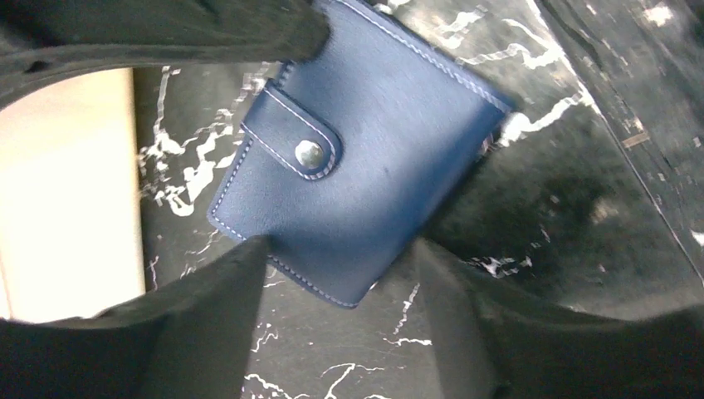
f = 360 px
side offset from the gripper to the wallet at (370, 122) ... 0.011 m to the right.
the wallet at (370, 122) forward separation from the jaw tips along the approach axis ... 0.022 m.
